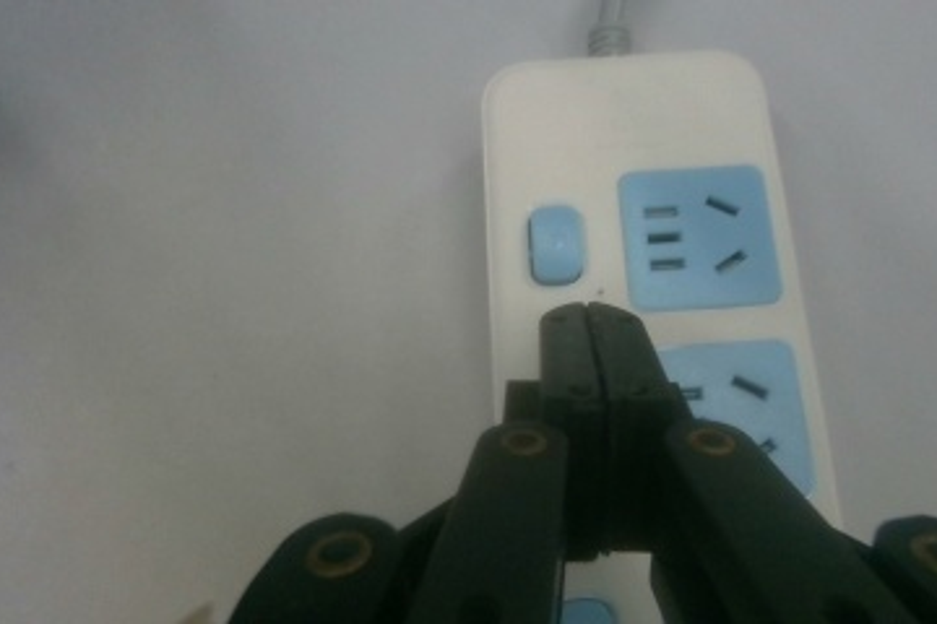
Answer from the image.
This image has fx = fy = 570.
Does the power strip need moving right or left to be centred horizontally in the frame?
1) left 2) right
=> 1) left
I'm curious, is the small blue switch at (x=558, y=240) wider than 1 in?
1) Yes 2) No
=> 2) No
